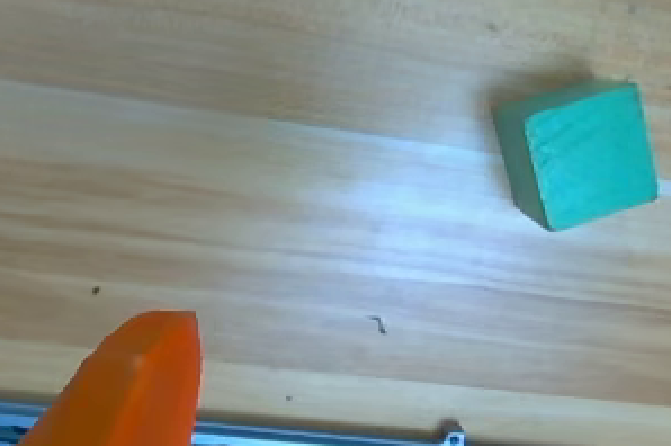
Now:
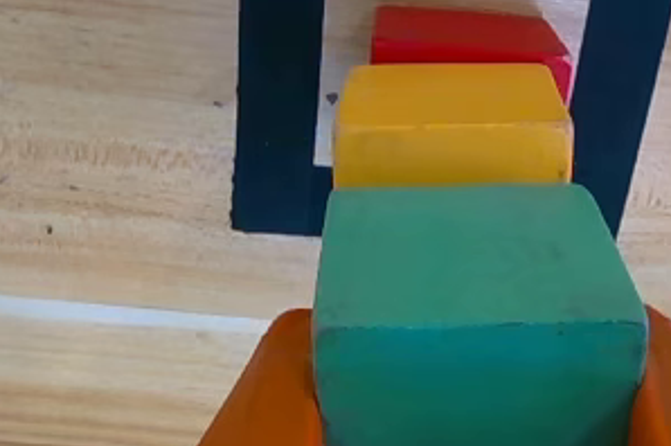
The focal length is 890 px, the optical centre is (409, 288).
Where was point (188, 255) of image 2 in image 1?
out of view
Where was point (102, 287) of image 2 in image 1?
[669, 165]
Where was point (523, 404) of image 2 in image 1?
out of view
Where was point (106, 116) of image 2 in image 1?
out of view
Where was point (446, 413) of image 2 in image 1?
out of view
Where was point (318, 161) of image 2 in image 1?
out of view
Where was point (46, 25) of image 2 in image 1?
out of view
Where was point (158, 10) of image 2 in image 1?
out of view
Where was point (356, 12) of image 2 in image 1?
out of view
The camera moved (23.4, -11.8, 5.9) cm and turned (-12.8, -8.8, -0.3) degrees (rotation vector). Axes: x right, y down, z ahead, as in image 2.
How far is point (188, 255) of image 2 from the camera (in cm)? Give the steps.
Match in image 1: out of view, so can't triangulate
Depth by eye: about 23.9 cm
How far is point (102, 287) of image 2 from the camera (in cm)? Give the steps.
Match in image 1: (669, 165)
Lens distortion: small
Corrected for the turn = (669, 165) rotated by (12.8, 8.8, 0.3) degrees = (849, -61)
Disparity in x = 849 - 102 = 747 px
Pixels from centre = 849 - 409 = 440 px
Depth = (focal length * move right - pixels from centre * move ahead) / disparity = (890 * 23.4 - 440 * 5.9) / 747 = (20826 - 2596) / 747 = 18230 / 747 = 24.4 cm
